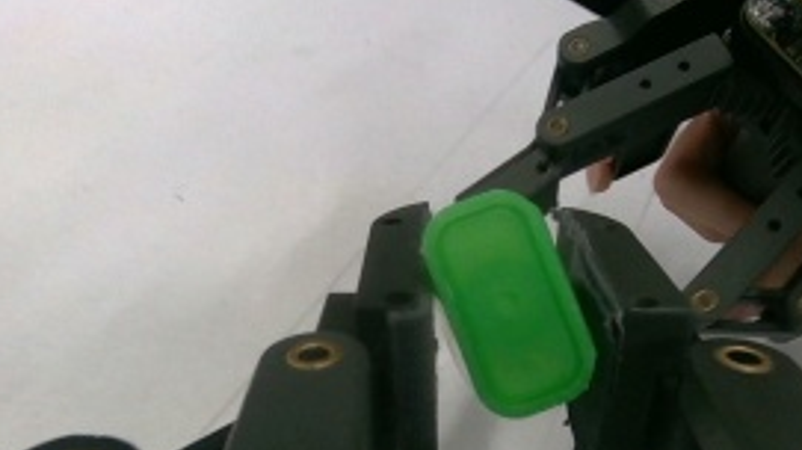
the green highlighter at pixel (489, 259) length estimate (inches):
1.2
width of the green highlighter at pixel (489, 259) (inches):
0.7
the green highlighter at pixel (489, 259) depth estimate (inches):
3.5
